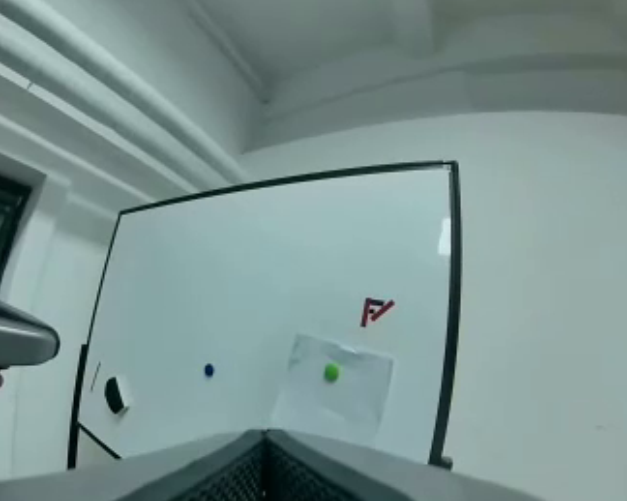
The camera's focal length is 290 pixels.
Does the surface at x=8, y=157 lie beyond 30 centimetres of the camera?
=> yes
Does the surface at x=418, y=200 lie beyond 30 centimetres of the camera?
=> yes
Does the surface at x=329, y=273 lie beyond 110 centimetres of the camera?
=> no
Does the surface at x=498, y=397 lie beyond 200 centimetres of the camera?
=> no
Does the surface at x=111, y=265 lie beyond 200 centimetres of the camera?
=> no
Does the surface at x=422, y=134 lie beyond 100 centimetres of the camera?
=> yes
